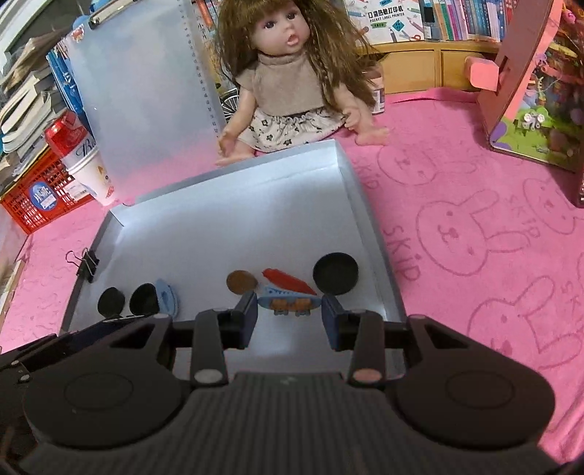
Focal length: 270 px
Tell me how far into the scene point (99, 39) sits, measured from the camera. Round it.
About 25 centimeters.

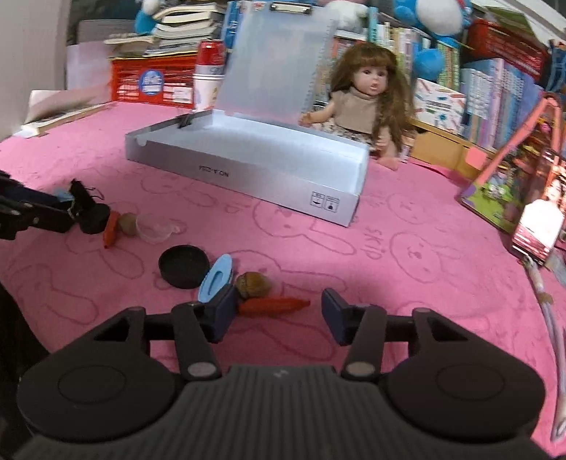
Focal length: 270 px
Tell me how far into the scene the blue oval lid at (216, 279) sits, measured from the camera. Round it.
About 17 centimeters.

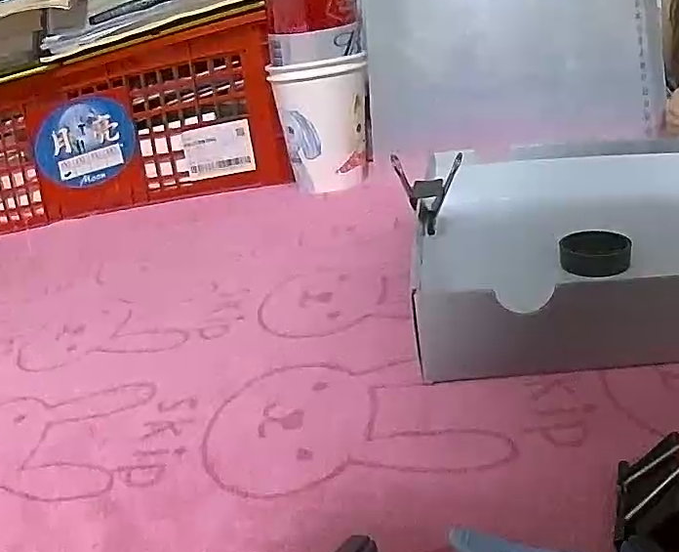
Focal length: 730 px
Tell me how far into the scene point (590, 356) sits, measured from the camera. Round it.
About 24 centimeters.

